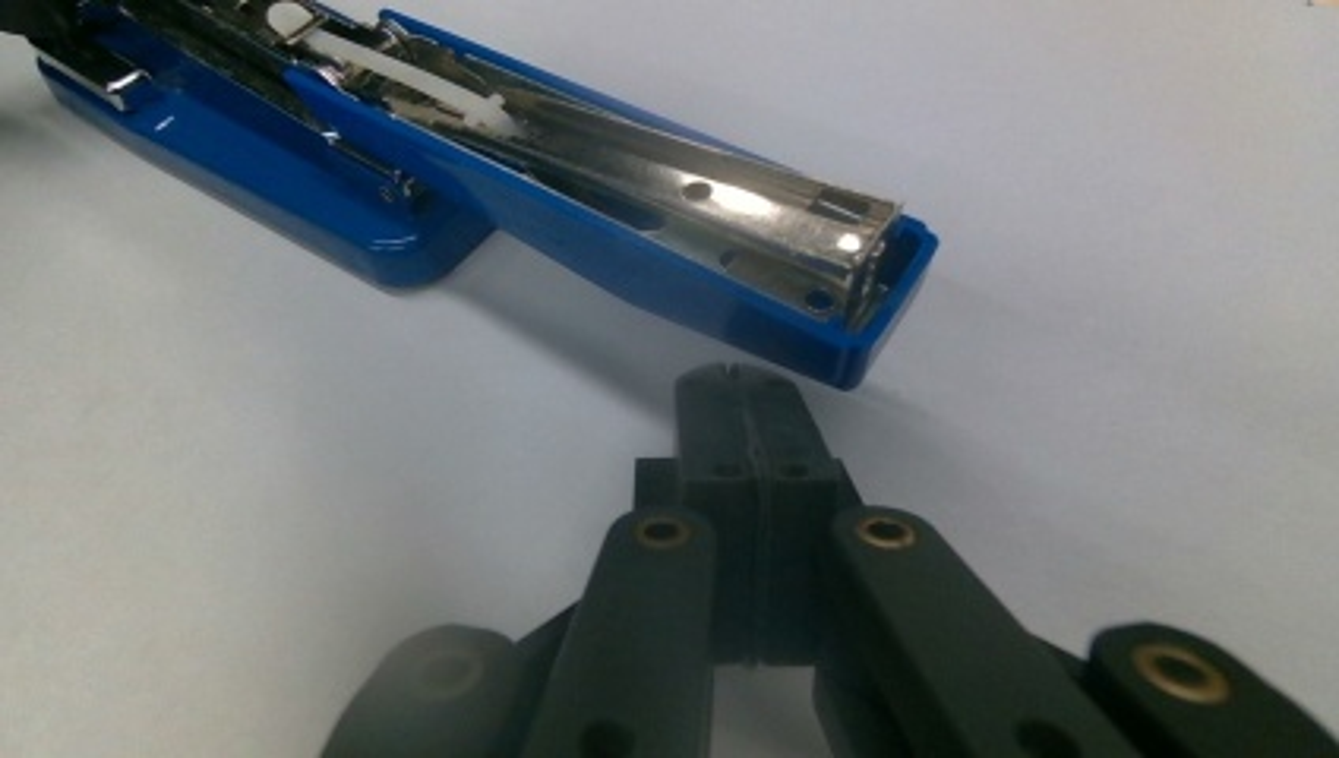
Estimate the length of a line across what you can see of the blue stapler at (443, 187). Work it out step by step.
Physical size ≈ 4.6 cm
Opposite edges: (406, 284), (494, 54)
Apparent size = √((494 - 406)² + (284 - 54)²) = 246 px
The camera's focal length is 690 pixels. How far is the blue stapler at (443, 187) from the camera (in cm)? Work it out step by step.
Depth = focal length · physical size / apparent size = 690 · 4.6 / 246 = 12.9 cm
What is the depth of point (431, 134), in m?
0.113
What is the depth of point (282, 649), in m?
0.101
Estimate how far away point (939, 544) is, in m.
0.067
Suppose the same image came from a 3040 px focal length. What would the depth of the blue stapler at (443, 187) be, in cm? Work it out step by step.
Depth = focal length · physical size / apparent size = 3040 · 4.6 / 246 = 56.8 cm
